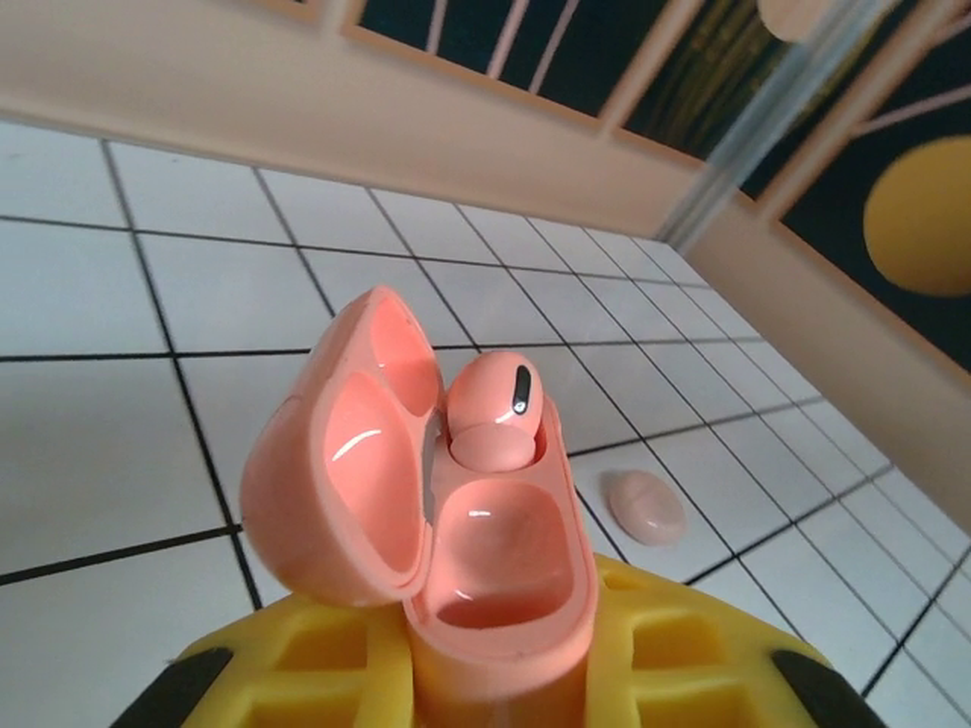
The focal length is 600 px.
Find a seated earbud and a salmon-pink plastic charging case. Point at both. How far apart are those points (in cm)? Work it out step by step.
Seated earbud: pixel (493, 402), depth ≈ 8.7 cm
Salmon-pink plastic charging case: pixel (493, 584), depth ≈ 7.2 cm
Offset in the image plane ≈ 2.1 cm
Depth offset = 8.7 - 7.2 = 1.5 cm
Distance = √(offset in the image plane² + depth offset²) = √(2.1² + 1.5²) = 2.6 cm
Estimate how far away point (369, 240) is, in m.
0.462
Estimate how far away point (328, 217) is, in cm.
45.7
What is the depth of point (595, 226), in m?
0.815
